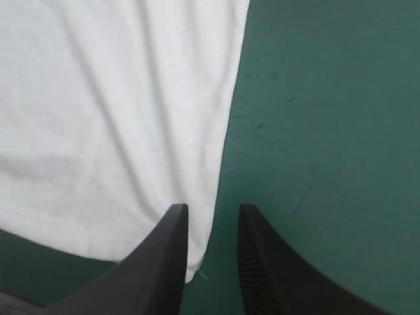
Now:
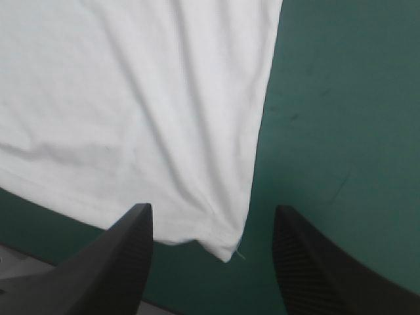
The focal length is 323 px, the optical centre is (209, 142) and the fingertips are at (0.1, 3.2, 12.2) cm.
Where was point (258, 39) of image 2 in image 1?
[225, 41]
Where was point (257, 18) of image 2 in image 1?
[224, 18]
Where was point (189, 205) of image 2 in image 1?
[152, 221]
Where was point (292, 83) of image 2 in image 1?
[257, 90]
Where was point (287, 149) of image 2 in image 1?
[252, 160]
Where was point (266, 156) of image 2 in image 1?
[231, 168]
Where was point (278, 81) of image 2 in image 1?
[245, 88]
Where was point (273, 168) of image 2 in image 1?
[238, 180]
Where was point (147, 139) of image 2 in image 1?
[109, 150]
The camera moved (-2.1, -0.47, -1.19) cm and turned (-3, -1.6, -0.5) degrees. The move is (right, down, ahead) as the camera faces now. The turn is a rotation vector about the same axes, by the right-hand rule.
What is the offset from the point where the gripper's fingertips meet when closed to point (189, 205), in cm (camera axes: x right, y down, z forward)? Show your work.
Same point in image 1: (152, 221)
Lens distortion: small
Corrected for the turn = (152, 221) rotated by (3, 1.6, 0.5) degrees = (161, 203)
Shift in x = 161 - 189 = -28 px
Pixels from centre = 161 - 209 = -48 px
Depth = (focal length * move right - pixels from centre * move ahead) / shift = (323 * (-2.1) - (-48) * (-1.19)) / (-28) = (-678.3 - 57.12) / (-28) = -735.42 / (-28) = 26.3 cm
Right of the camera = (x - centre x) * depth / focal length = (189 - 209) * 26.3 / 323 = -1.6 cm
Down from the camera = (y - centre y) * depth / focal length = (205 - 142) * 26.3 / 323 = 5.1 cm
From the fingertips = (right, down, depth) - fingertips = (-1.6, 5.1, 26.3) - (0.1, 3.2, 12.2) = (-1.7, 1.9, 14.1) cm
Between the fingers? no
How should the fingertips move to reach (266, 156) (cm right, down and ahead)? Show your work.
Same point in image 1: (231, 168)
Lens distortion: small
Corrected for the turn = (231, 168) rotated by (3, 1.6, 0.5) degrees = (240, 151)
Shift in x = 240 - 266 = -26 px
Pixels from centre = 240 - 209 = 31 px
Depth = (focal length * move right - pixels from centre * move ahead) / shift = (323 * (-2.1) - 31 * (-1.19)) / (-26) = (-678.3 - (-36.89)) / (-26) = -641.41 / (-26) = 24.7 cm
Right of the camera = (x - centre x) * depth / focal length = (266 - 209) * 24.7 / 323 = 4.4 cm
Down from the camera = (y - centre y) * depth / focal length = (156 - 142) * 24.7 / 323 = 1.1 cm
From the fingertips = (right, down, depth) - fingertips = (4.4, 1.1, 24.7) - (0.1, 3.2, 12.2) = (4.3, -2.1, 12.5) cm
Between the fingers? no
